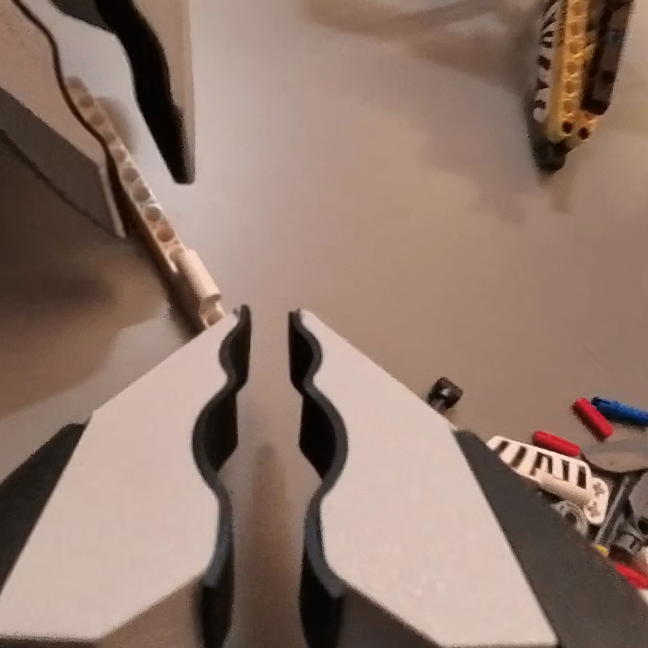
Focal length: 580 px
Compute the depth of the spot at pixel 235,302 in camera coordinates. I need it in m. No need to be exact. 0.19 metres
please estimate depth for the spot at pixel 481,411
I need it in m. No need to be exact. 0.20 metres
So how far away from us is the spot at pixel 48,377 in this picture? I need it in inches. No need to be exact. 6 inches
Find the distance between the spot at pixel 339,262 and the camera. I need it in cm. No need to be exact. 21 centimetres
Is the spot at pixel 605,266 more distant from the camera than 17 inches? No
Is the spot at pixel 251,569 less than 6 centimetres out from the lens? No
